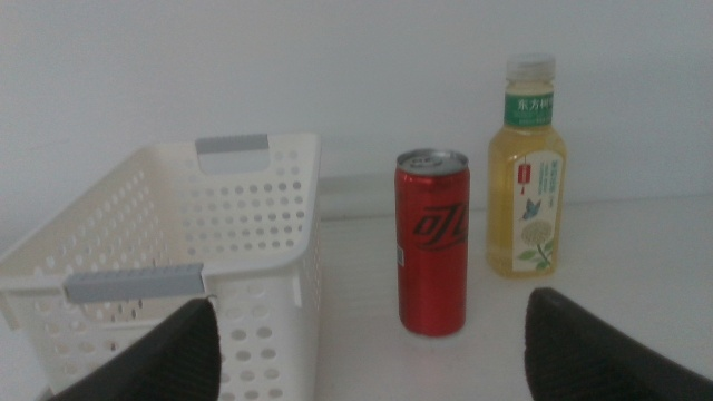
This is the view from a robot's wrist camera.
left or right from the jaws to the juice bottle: right
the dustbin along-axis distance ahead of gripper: 0.39 m
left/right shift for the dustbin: 0.12 m to the left
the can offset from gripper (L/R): 0.05 m to the right
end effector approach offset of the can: 0.24 m
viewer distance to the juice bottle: 0.46 m
